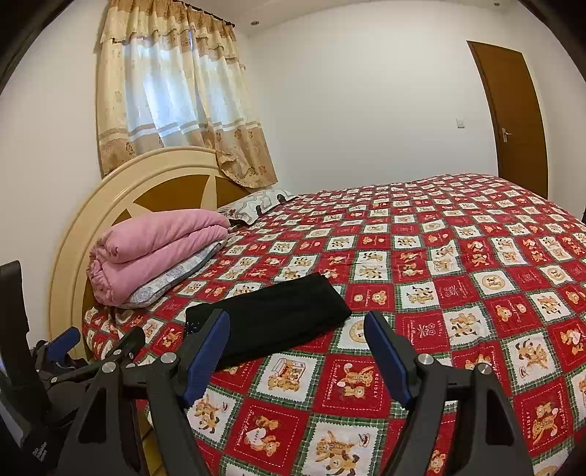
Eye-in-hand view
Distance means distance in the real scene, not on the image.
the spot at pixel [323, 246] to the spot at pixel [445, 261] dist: 0.4 m
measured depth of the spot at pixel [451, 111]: 1.6 m
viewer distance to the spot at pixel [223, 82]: 1.4 m
